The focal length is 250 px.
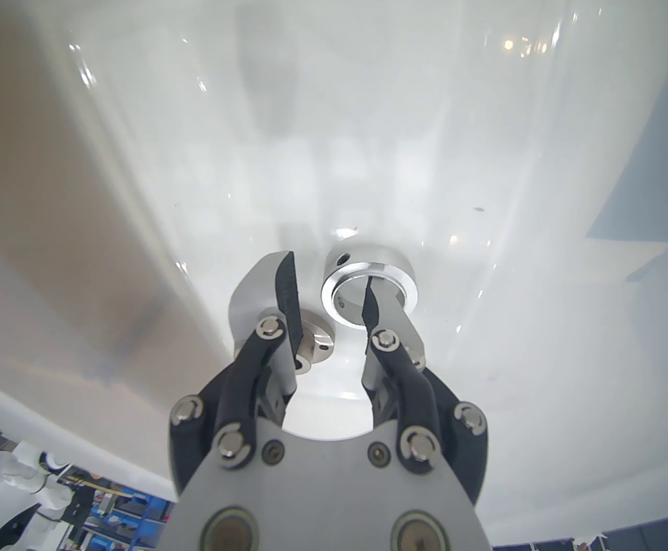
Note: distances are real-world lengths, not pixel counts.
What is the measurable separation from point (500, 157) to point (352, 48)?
0.07 metres

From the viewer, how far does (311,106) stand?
0.295ft

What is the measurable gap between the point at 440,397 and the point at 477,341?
4.25 inches

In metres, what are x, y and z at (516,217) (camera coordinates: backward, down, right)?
(-0.107, -0.027, 0.084)

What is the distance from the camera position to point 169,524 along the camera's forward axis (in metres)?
0.05

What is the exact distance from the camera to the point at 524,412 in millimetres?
225

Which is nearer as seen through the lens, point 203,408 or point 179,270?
point 203,408

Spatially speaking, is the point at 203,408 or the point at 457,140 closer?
the point at 203,408

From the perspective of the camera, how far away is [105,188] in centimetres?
11.3

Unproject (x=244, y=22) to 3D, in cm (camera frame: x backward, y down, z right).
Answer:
(-7.6, -8.4, -2.7)

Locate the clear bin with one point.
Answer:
(470, 339)

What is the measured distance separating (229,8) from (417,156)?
8.1 cm

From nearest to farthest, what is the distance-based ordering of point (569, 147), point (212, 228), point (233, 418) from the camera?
1. point (233, 418)
2. point (569, 147)
3. point (212, 228)

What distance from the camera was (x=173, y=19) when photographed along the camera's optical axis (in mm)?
76

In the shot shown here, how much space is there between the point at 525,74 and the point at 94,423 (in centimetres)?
22.6

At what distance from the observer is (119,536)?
9.982ft

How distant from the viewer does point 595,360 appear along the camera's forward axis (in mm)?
168

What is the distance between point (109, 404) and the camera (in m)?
0.12
